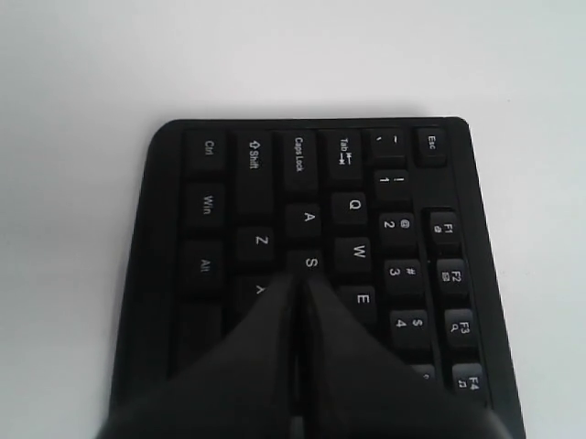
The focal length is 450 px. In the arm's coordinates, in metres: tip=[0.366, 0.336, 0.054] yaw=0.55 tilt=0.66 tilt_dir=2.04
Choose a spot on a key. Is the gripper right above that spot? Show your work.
Key: at (253, 144)
Spot straight below the gripper: (281, 331)
Gap right in the image ≈ -0.016 m
Gap up in the image ≈ 0.074 m
Image right, in the arm's axes = (cos(yaw), sin(yaw)) = (cos(0.55), sin(0.55)) = (0.853, 0.523)
Image up, in the arm's axes = (-sin(yaw), cos(yaw)) = (-0.523, 0.853)
Move = gap right × image right + gap up × image up = -0.016 × (0.853, 0.523) + 0.074 × (-0.523, 0.853) = (-0.052, 0.055) m
Target = tip + move = (0.366, 0.336) + (-0.052, 0.055) = (0.314, 0.391) m
Distance to move = √((-0.052)² + 0.055²) = 0.076 m
Lined up (within 0.02 m)? 0.076 ≥ 0.02, so no
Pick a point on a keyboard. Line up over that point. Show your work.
Keyboard: at (369, 203)
Spot straight below the gripper: (281, 331)
Gap right in the image ≈ 0.033 m
Gap up in the image ≈ 0.050 m
Image right, in the arm's axes = (cos(yaw), sin(yaw)) = (cos(0.55), sin(0.55)) = (0.853, 0.523)
Image up, in the arm's axes = (-sin(yaw), cos(yaw)) = (-0.523, 0.853)
Move = gap right × image right + gap up × image up = 0.033 × (0.853, 0.523) + 0.050 × (-0.523, 0.853) = (0.002, 0.060) m
Target = tip + move = (0.366, 0.336) + (0.002, 0.060) = (0.368, 0.396) m
Distance to move = √(0.002² + 0.060²) = 0.060 m
Lined up before the move (within 0.02 m)? 0.060 ≥ 0.02, so no
